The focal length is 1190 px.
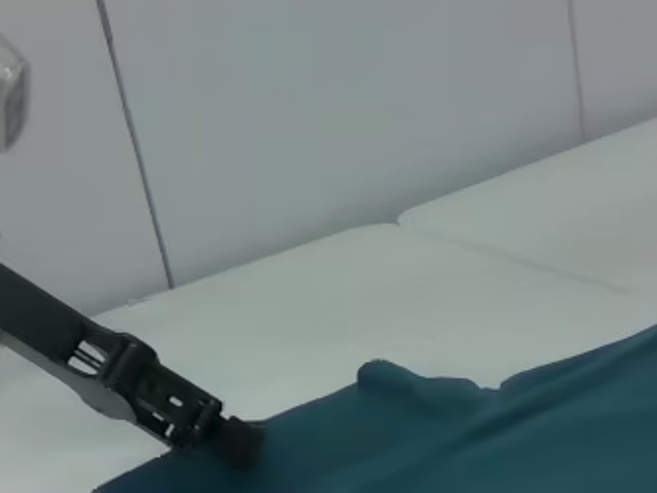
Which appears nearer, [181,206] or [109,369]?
[109,369]

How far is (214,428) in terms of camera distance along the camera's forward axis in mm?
543

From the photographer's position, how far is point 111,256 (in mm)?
895

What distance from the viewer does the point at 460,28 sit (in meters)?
0.974

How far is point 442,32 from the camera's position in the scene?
969 millimetres

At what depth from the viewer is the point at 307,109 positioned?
93.5 cm

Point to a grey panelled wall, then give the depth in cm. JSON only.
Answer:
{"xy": [315, 34], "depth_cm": 92.4}

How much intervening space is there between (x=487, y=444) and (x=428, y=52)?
48.2 centimetres

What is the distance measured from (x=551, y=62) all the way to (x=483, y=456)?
54.8cm

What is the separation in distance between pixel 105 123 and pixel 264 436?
1.254 ft

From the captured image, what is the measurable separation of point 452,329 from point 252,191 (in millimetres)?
280

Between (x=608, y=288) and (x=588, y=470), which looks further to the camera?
(x=608, y=288)

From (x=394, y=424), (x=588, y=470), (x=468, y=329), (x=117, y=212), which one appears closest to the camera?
(x=588, y=470)

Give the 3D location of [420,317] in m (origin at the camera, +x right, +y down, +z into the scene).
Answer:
(0.056, 0.044, 0.733)

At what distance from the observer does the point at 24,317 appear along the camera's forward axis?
503 mm

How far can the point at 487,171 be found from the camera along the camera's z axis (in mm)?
1015

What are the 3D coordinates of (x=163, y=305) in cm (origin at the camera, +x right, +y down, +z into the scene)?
(-11.9, 4.2, 85.6)

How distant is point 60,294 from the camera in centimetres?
88.4
